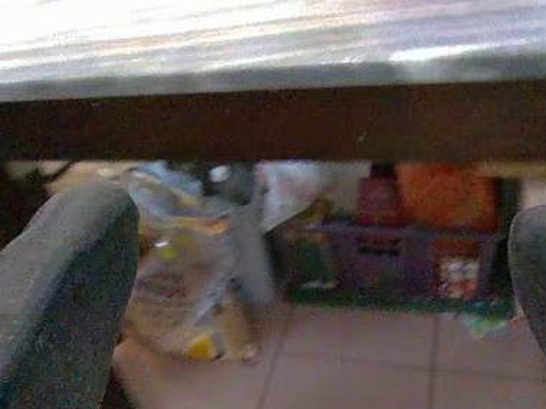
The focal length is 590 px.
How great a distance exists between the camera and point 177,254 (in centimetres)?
102.7

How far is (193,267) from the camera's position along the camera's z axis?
1.03m

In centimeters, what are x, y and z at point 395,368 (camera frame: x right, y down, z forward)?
(20.0, 26.6, 94.3)

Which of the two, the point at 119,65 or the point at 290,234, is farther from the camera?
the point at 290,234

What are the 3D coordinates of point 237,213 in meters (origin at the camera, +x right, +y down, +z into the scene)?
(-0.061, 0.015, 1.020)

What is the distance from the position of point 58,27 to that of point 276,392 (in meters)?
0.67

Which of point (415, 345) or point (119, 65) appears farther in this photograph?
point (415, 345)

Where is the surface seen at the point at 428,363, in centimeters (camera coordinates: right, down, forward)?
(25.2, 25.8, 93.5)

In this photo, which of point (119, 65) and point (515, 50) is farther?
point (119, 65)

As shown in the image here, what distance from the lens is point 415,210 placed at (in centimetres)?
100.2

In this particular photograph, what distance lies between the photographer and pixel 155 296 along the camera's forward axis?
1.06 meters

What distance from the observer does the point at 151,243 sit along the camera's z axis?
3.380ft

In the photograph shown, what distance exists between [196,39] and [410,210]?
2.195ft

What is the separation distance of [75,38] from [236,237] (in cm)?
59.2

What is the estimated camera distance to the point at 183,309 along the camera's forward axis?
41.23 inches

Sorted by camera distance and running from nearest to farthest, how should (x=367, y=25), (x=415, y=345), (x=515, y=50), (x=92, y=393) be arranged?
(x=92, y=393) → (x=515, y=50) → (x=367, y=25) → (x=415, y=345)

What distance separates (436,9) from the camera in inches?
14.69

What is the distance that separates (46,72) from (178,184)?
1.888 ft

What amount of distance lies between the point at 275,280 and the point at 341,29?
794 millimetres

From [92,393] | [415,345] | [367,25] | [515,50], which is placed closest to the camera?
[92,393]

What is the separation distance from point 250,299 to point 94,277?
41.13 inches

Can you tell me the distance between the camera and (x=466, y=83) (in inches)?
13.43

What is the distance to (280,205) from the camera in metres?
1.03
